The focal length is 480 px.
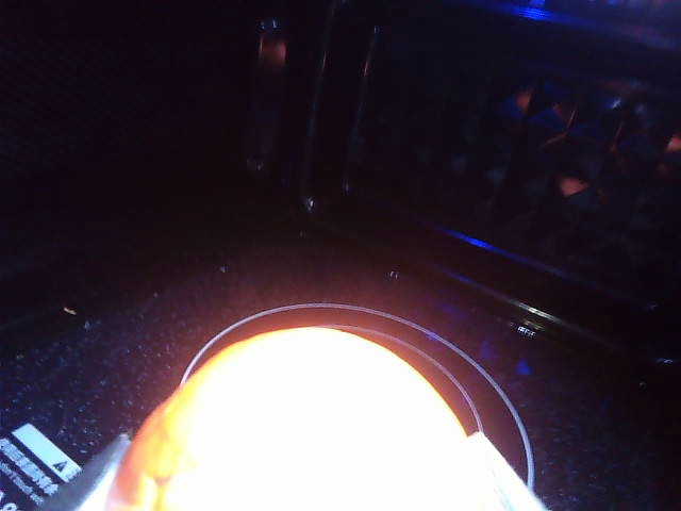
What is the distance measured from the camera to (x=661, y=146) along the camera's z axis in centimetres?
27.8

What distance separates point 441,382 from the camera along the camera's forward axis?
0.837ft

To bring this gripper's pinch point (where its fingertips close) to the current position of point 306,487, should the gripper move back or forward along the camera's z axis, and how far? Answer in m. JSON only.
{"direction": "back", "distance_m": 0.025}

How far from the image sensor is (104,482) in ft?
0.267

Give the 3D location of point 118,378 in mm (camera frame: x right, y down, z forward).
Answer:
(-100, 55, 214)

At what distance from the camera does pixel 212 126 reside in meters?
0.317

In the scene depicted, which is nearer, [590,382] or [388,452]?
[388,452]

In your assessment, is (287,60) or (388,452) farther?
(287,60)

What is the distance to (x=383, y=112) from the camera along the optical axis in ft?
1.145

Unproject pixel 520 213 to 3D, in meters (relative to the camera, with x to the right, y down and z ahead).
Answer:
(0.118, -0.027, 0.328)

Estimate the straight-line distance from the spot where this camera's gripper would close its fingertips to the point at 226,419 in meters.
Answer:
0.022

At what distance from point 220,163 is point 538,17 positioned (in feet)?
0.712

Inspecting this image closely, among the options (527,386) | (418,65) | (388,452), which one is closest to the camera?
(388,452)

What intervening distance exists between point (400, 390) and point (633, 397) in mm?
240

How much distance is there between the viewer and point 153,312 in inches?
10.09

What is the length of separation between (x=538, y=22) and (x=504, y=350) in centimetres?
19.0

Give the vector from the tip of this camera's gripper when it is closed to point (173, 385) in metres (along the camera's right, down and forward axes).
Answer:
(-0.068, 0.022, 0.121)

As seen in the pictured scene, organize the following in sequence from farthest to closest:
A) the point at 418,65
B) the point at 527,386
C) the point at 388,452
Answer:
the point at 418,65
the point at 527,386
the point at 388,452

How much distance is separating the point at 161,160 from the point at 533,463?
0.256m

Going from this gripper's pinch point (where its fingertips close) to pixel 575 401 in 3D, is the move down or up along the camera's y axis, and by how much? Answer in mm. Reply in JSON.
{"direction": "down", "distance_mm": 42}

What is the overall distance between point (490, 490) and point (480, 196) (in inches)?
10.76

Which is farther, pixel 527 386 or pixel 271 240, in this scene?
pixel 271 240

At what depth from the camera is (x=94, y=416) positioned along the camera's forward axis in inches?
7.65

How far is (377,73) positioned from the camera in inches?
13.45

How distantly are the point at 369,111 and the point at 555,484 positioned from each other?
26.0 cm

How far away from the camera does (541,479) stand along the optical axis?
21.1 centimetres

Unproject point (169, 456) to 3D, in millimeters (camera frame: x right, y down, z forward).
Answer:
(-28, 32, 77)
